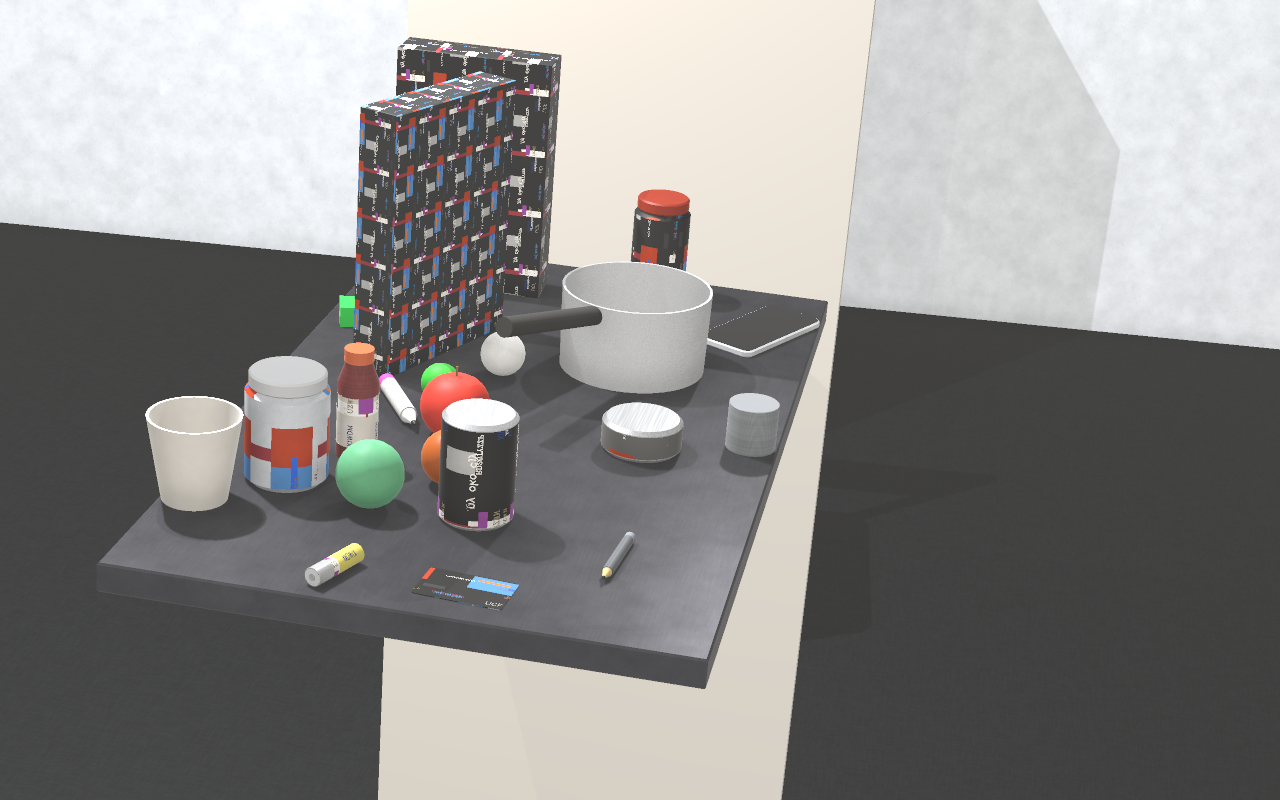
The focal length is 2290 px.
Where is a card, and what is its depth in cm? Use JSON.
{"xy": [465, 588], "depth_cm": 207.9}
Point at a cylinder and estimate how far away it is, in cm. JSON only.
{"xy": [752, 424], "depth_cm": 238.7}
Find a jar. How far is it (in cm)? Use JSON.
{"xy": [287, 424], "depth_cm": 220.1}
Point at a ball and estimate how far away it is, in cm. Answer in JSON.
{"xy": [502, 354], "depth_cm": 252.4}
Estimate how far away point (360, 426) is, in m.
2.30
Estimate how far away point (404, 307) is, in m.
2.51
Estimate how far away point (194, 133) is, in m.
5.54
